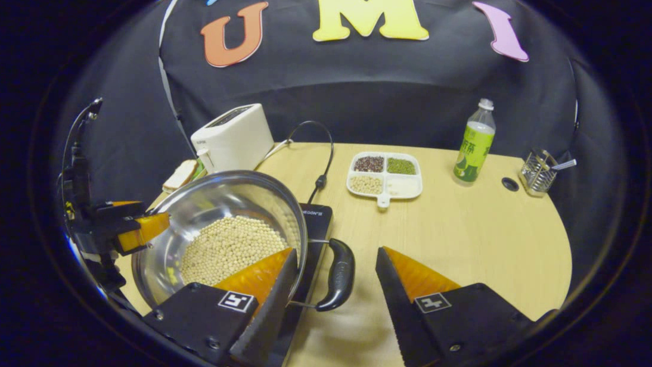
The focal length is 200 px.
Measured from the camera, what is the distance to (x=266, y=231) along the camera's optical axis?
0.250 metres

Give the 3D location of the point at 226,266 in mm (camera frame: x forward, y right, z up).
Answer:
(207, -133, -124)

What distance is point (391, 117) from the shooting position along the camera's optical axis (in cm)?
54.9

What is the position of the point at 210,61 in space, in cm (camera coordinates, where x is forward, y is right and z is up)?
(48.3, -45.7, 52.4)

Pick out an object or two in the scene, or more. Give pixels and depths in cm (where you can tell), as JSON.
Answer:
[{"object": "flat black induction cooktop", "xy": [314, 221], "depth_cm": 28.0}, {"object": "black cord", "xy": [320, 182]}, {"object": "wire holder", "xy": [537, 171]}, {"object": "green-labelled bottle", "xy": [474, 143], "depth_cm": 28.3}]

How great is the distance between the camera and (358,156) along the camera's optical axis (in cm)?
46.4

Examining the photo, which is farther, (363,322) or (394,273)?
(363,322)

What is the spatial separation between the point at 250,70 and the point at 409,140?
61.6 cm

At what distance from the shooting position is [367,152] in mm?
464

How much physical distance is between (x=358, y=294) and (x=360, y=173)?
27.5 centimetres

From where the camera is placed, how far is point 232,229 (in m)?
0.257

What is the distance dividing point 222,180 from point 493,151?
0.816 m

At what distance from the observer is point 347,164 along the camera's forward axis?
46.6 cm

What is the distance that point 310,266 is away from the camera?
221 mm

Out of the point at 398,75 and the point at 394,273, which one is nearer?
the point at 394,273

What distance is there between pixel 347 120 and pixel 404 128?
0.627 ft

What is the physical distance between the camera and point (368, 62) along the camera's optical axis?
448 mm

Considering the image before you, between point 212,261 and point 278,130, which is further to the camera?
point 278,130
